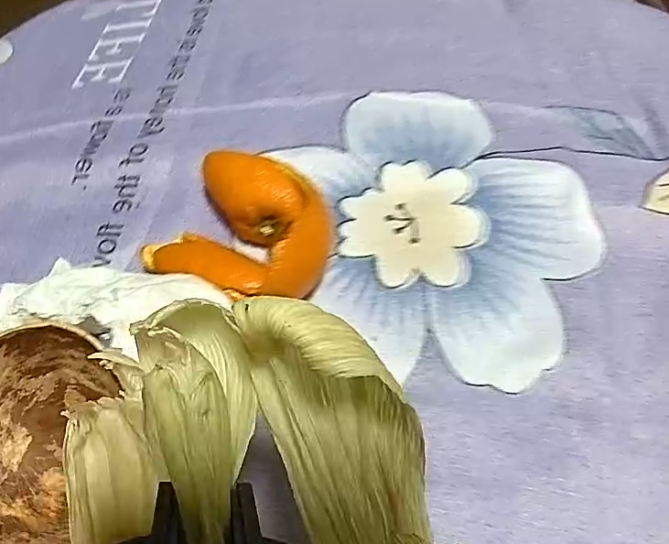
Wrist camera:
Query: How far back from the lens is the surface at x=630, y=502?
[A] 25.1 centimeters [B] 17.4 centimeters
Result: B
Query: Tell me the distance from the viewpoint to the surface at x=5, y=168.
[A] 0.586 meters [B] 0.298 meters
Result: B
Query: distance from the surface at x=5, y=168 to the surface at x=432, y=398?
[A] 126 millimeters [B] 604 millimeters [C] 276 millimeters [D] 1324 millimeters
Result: C
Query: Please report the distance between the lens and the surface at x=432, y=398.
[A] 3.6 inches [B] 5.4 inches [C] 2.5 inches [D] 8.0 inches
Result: D
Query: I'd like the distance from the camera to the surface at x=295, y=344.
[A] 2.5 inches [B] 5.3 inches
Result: B
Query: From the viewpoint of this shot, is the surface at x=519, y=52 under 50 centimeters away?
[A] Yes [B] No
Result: A
